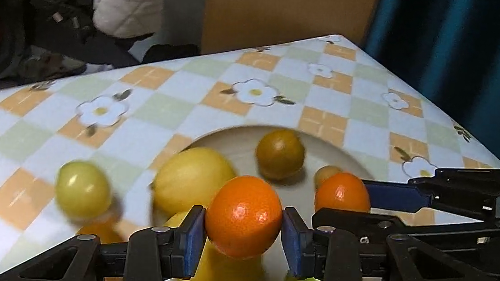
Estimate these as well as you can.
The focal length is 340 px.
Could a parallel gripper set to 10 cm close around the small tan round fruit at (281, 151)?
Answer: yes
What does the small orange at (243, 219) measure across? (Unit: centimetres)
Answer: 3.3
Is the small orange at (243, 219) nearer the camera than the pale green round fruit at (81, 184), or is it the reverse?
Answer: small orange
